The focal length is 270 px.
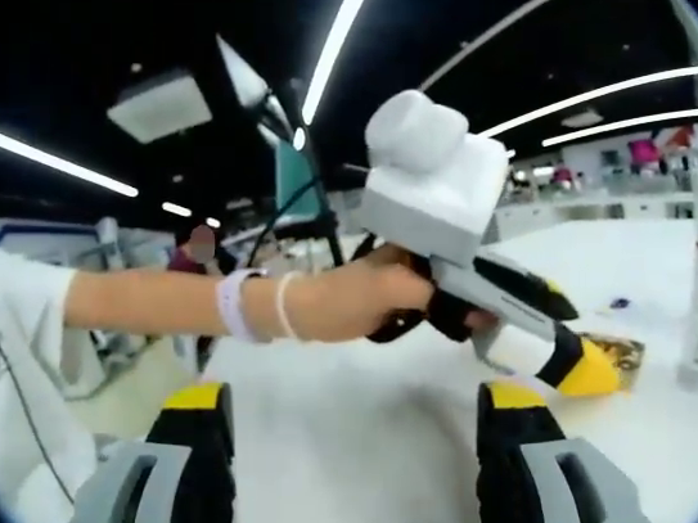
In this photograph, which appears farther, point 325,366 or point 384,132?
point 325,366

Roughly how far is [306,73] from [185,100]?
4.562 ft

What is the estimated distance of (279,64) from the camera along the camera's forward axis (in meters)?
2.36

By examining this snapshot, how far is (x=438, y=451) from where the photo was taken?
112 mm

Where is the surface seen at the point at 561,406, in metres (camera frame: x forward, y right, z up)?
(0.105, 0.122, -0.084)

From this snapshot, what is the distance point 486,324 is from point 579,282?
0.26m

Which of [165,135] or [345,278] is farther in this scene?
[165,135]

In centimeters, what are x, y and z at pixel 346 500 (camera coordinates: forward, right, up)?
(9.2, -0.2, -11.3)

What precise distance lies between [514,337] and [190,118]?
3392 millimetres

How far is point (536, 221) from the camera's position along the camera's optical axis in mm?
2191

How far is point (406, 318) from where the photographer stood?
17.0cm

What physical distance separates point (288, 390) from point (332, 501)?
0.13m

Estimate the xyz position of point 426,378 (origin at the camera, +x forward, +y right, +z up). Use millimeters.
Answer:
(187, 58, -88)

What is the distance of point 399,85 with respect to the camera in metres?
3.22

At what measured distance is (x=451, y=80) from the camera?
10.170 feet

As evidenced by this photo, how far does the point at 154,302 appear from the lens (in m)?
0.20

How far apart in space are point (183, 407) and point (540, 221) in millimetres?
2861

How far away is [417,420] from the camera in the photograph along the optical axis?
142mm

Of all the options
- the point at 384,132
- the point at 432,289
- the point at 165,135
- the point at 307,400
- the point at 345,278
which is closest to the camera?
the point at 384,132

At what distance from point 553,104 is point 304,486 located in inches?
203.75

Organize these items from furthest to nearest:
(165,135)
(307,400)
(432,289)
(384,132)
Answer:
(165,135) > (307,400) > (432,289) > (384,132)

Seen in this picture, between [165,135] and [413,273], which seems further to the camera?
[165,135]

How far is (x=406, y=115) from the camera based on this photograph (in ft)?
0.34
